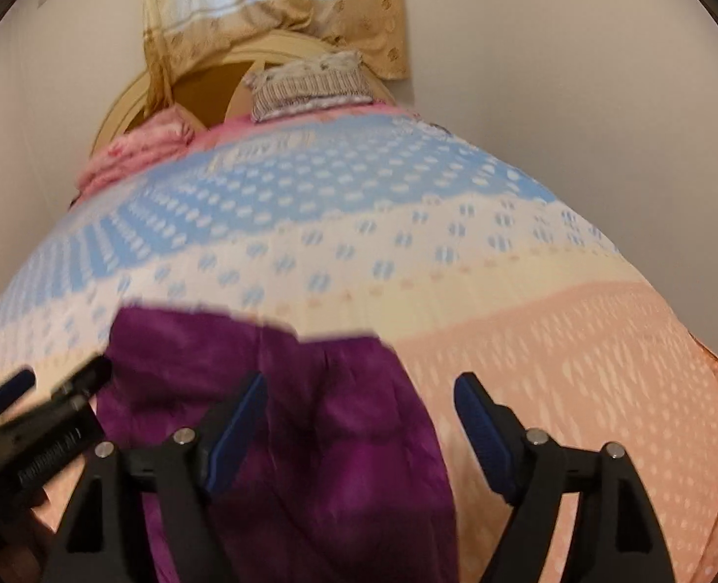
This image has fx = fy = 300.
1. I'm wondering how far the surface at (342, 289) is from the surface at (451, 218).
The distance is about 18.9 centimetres.
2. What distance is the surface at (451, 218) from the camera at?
The surface at (451, 218) sits about 38.6 centimetres away.
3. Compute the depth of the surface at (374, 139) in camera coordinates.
The surface at (374, 139) sits about 69.8 centimetres away.
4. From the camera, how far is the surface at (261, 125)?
That's 107.5 centimetres.
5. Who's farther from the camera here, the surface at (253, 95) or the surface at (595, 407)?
The surface at (253, 95), by depth.
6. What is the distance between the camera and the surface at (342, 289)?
The surface at (342, 289) sits about 30.5 centimetres away.
